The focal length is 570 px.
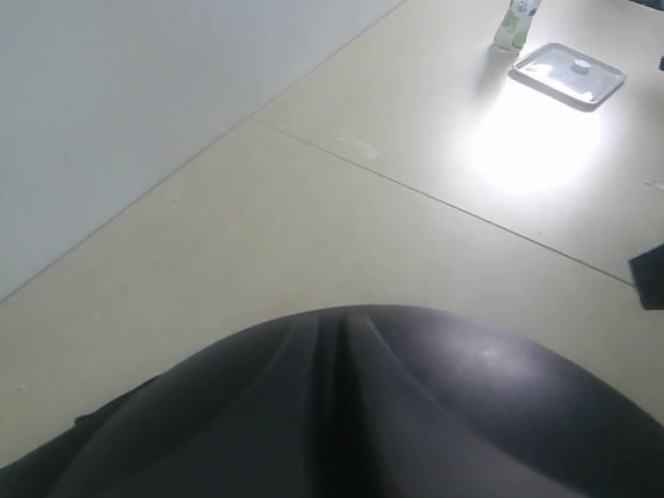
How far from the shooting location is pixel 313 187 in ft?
2.591

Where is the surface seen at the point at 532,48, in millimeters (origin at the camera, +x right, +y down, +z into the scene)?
(438, -440, 1244)

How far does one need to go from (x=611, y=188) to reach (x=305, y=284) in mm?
544

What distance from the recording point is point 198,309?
2.006 feet

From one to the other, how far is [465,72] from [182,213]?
2.212ft

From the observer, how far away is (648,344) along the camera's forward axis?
67.4 centimetres

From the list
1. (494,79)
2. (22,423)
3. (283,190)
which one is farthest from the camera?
(494,79)

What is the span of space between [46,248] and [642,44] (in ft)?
4.486

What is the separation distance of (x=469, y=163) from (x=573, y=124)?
0.277m

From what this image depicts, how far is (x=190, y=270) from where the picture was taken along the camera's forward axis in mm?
649

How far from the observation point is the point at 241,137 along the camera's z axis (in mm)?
849

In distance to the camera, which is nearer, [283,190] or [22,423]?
[22,423]

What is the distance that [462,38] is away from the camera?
1227 mm

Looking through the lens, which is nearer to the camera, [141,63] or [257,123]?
[141,63]

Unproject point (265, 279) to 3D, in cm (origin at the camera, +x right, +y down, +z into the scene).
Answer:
(-7.6, 3.5, 65.5)

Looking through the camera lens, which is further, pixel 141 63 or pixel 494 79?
pixel 494 79

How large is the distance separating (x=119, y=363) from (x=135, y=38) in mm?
321

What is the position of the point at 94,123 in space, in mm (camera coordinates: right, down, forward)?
(-241, -128, 581)

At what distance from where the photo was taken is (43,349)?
1.812 ft

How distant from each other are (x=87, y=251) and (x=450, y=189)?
1.621 feet

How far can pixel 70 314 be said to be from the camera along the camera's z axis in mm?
584

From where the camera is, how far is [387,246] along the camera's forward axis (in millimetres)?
726

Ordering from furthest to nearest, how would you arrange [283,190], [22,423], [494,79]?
[494,79] → [283,190] → [22,423]
